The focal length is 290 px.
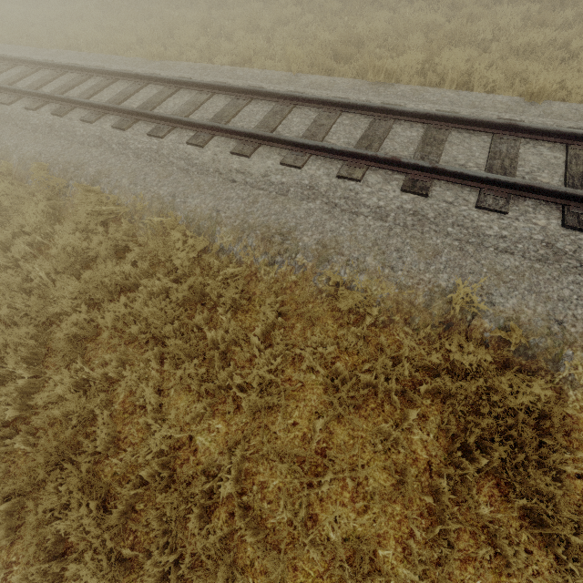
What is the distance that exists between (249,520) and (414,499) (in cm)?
175

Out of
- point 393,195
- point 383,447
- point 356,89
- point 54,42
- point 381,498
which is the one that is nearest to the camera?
point 381,498

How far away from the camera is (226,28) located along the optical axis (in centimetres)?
1019

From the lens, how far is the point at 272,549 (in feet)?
9.53

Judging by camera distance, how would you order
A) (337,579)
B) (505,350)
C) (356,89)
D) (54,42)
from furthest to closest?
(54,42) → (356,89) → (505,350) → (337,579)

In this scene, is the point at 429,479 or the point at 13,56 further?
the point at 13,56

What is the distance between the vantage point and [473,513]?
9.75 ft

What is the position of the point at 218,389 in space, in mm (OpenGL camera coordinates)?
(-940, -1255, -3736)

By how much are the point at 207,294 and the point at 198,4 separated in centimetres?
1437

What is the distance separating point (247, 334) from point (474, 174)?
4.11m

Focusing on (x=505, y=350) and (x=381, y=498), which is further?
(x=505, y=350)

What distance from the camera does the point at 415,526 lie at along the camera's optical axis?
276 cm

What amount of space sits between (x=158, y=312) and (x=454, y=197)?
469cm

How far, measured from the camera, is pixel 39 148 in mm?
6727

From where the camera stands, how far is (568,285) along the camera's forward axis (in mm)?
3625

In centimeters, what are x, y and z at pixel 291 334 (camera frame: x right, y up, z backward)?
(-1, -63, -422)

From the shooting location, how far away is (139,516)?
3219mm

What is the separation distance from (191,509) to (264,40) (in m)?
13.5

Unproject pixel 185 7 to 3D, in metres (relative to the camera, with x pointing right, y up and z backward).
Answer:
(-4.54, 12.14, -12.47)

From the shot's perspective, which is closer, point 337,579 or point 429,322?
point 337,579

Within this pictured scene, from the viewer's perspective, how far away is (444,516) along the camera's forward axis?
2805 millimetres

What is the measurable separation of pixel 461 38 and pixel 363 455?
10.9 metres

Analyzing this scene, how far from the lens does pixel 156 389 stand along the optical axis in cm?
398
